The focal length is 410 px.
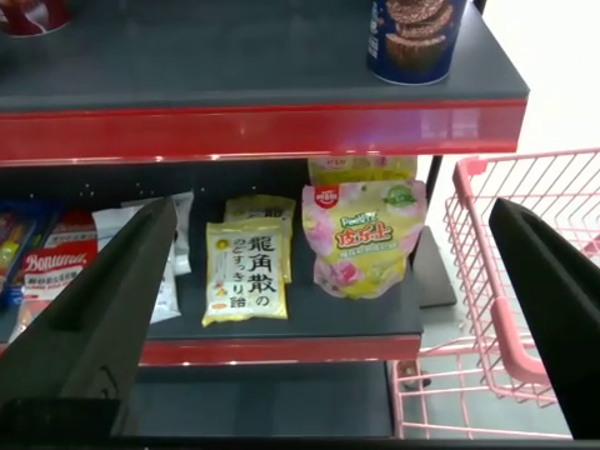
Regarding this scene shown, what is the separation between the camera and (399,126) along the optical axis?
30.9 cm

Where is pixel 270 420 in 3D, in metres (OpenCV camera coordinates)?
(-0.066, 0.449, 0.936)

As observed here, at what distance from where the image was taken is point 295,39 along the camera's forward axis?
37.0 centimetres

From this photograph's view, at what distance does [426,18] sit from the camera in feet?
0.89

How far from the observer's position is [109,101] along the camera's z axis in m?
0.30

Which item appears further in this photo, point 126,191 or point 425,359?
point 425,359

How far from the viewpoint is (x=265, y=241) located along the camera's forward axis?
27.87 inches

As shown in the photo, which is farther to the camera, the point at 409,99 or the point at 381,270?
the point at 381,270

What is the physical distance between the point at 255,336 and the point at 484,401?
76.1 cm

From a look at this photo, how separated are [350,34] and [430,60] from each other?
0.347 ft

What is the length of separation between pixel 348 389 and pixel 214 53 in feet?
2.78

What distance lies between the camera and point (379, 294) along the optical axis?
70.3 cm

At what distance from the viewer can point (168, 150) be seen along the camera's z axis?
0.31 meters

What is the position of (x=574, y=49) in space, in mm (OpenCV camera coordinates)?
(1276, -817, 1881)

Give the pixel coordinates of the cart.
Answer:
[579, 156]

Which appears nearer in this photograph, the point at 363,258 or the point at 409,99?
the point at 409,99

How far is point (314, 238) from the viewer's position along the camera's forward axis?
23.46 inches

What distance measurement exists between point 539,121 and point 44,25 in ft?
5.81
